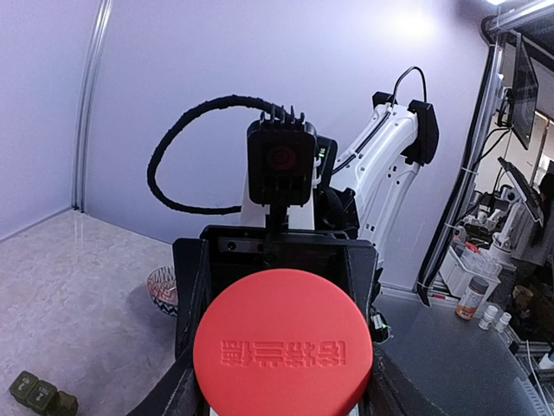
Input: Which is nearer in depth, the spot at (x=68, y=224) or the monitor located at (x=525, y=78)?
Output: the monitor located at (x=525, y=78)
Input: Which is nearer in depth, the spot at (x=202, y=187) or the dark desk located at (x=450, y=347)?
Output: the dark desk located at (x=450, y=347)
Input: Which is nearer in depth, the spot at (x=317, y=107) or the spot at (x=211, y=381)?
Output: the spot at (x=211, y=381)
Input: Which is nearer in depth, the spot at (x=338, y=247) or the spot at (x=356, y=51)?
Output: the spot at (x=338, y=247)
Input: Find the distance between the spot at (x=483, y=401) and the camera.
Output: roughly 38.9 cm
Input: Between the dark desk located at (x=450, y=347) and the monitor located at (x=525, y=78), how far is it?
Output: roughly 62.9 cm
